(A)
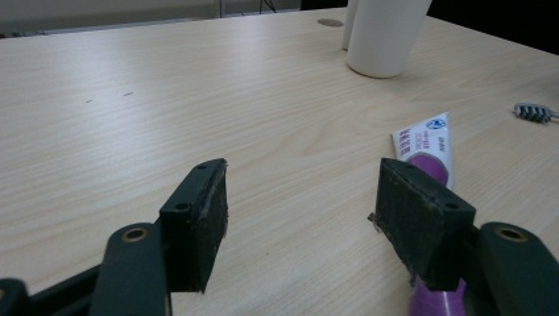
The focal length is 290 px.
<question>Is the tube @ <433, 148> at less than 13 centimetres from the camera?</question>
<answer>no</answer>
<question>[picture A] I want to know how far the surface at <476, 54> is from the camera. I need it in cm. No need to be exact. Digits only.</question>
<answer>44</answer>
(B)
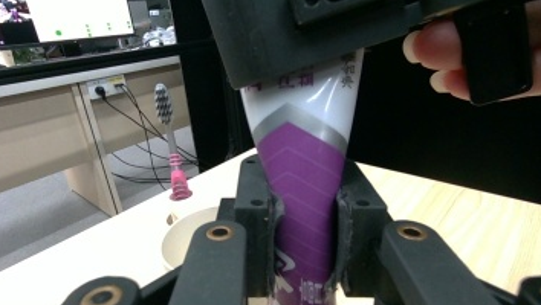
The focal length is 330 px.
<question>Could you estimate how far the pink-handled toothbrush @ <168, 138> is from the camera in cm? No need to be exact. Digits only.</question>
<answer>26</answer>
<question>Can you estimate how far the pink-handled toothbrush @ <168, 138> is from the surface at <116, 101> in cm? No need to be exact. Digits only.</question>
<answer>138</answer>
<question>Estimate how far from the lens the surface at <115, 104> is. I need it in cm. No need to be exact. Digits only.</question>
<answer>148</answer>
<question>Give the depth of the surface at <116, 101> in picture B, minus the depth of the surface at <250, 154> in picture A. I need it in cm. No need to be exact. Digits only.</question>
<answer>127</answer>
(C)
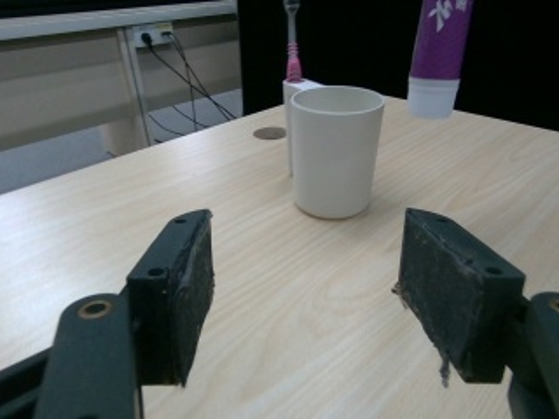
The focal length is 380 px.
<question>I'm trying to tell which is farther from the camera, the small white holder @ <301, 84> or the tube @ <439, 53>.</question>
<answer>small white holder</answer>
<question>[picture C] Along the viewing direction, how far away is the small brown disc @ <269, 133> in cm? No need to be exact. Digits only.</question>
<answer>51</answer>
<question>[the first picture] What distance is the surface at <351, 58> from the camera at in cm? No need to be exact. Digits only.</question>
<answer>34</answer>
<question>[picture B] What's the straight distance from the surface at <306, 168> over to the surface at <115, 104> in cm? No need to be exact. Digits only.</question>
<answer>158</answer>
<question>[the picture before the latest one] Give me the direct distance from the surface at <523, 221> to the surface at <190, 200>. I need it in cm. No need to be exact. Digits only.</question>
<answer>35</answer>
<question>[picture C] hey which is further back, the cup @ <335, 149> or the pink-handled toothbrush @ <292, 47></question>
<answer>pink-handled toothbrush</answer>
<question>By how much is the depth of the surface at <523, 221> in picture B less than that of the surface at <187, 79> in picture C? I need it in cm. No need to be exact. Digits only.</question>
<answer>131</answer>
